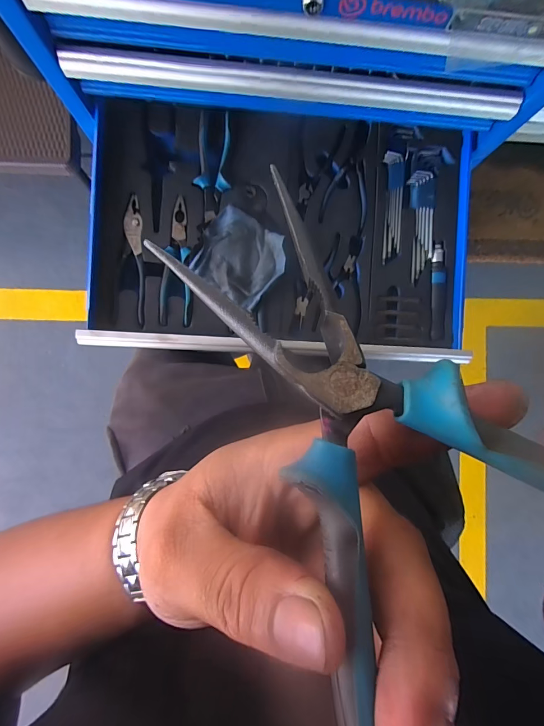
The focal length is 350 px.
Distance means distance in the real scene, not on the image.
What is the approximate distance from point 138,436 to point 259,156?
1.517 feet

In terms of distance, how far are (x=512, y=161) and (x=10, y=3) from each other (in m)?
1.470

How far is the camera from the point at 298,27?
0.367 m

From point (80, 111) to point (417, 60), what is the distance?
1.555ft

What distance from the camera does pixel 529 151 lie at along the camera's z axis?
4.075 feet

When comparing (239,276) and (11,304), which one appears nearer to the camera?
(239,276)

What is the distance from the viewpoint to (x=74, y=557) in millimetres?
183

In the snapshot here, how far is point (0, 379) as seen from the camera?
4.132 ft

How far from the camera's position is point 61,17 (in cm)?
40.7

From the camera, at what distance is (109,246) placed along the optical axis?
54.7 cm

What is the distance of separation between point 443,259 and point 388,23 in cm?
33.2

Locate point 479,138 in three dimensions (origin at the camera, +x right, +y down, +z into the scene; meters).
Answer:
(0.329, -0.357, 0.558)

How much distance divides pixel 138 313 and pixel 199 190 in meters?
0.216

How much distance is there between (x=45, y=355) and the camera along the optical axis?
4.084 feet

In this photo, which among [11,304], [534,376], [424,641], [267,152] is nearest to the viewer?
[424,641]

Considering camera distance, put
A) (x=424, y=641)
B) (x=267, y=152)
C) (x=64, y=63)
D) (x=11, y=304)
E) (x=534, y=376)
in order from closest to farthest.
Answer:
(x=424, y=641)
(x=64, y=63)
(x=267, y=152)
(x=11, y=304)
(x=534, y=376)

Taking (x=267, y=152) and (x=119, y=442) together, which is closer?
(x=119, y=442)

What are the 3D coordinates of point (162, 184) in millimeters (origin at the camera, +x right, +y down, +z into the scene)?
(-171, -279, 551)

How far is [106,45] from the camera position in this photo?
0.447m

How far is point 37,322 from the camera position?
126.2 centimetres

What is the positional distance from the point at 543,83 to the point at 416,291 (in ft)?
0.961

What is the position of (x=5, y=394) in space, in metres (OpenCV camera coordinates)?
(-0.942, 0.110, 1.239)

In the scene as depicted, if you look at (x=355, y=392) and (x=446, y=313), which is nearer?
(x=355, y=392)
